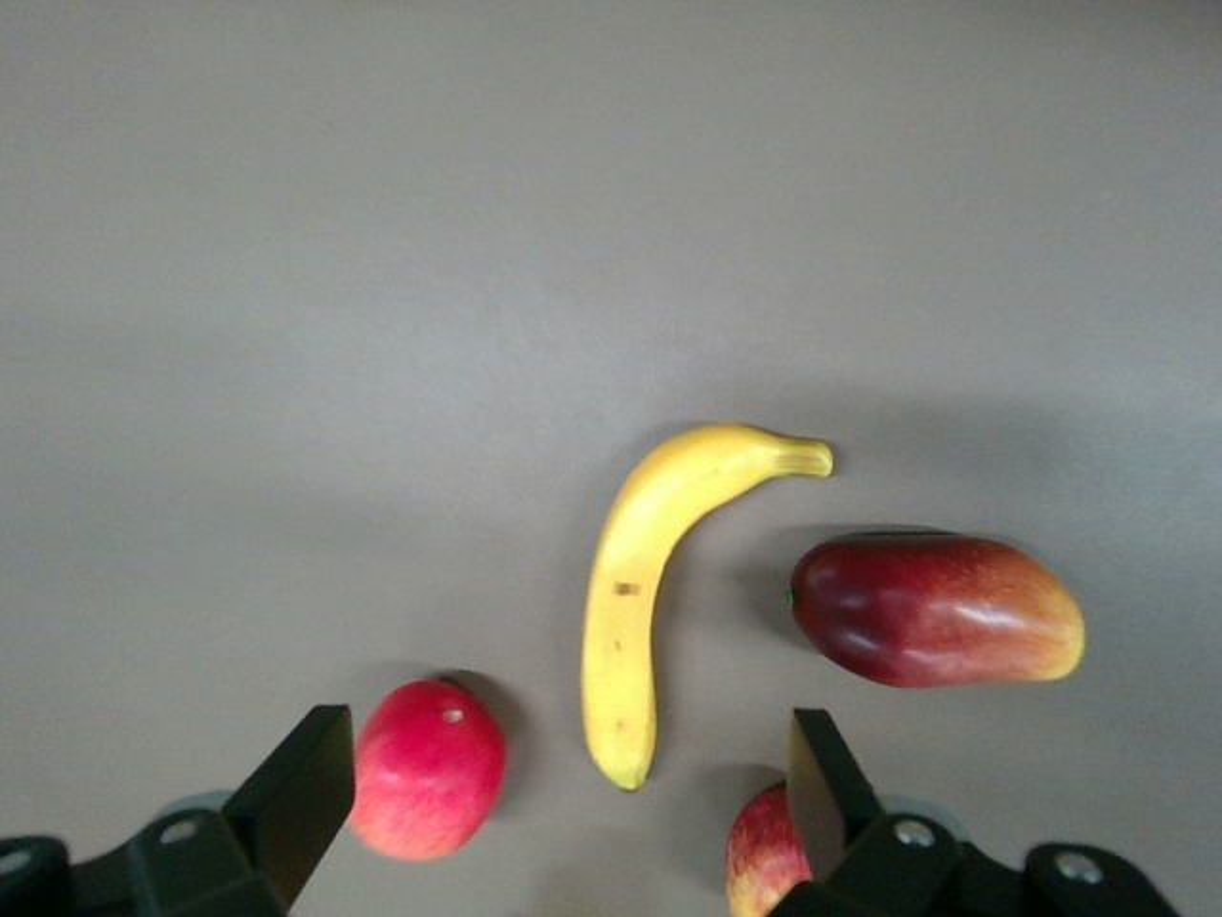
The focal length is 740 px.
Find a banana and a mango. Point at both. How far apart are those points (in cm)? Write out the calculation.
Banana: at (640, 593), depth ≈ 33.5 cm
Mango: at (936, 612), depth ≈ 29.7 cm
Difference across the image ≈ 11.8 cm
Depth difference = 33.5 - 29.7 = 3.8 cm
Total distance = √(difference across the image² + depth difference²) = √(11.8² + 3.8²) = 12.4 cm
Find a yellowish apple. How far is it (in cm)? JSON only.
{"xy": [762, 851], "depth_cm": 31.8}
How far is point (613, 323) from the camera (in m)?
0.359
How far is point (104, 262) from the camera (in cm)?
39.8
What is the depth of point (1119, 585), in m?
0.335
